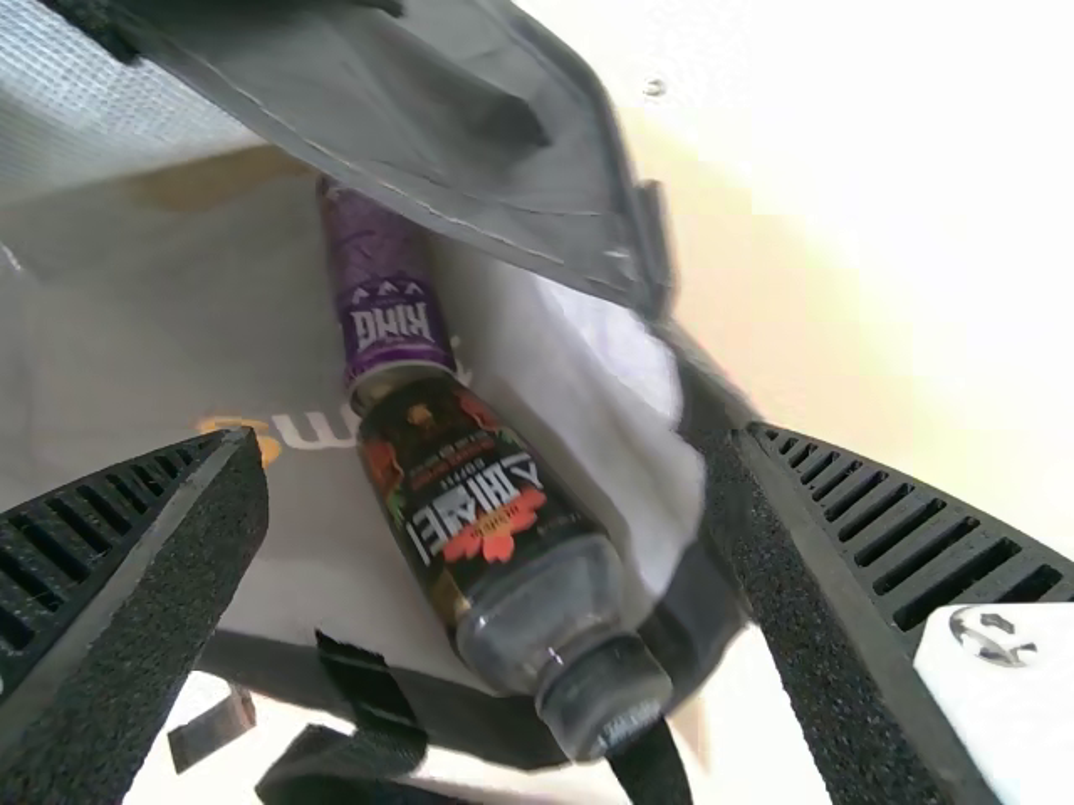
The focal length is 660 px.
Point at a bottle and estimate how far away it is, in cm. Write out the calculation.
Location: (521, 574)
Endpoints: (433, 608), (593, 521)
Size in the image = sqrt((593 - 433)**2 + (608 - 521)**2) = 182 px
Actual size ~ 6.8 cm
Distance from the camera = focal length * actual size / size in the image = 660 * 6.8 / 182 = 24.7 cm
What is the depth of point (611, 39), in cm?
45.8
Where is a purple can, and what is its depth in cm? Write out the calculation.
Location: (396, 344)
Endpoints: (334, 297), (429, 275)
Size in the image = sqrt((429 - 334)**2 + (297 - 275)**2) = 98 px
Actual size ~ 5.0 cm
Distance from the camera = focal length * actual size / size in the image = 660 * 5.0 / 98 = 33.7 cm
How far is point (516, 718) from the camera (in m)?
0.267
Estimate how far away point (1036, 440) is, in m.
0.287
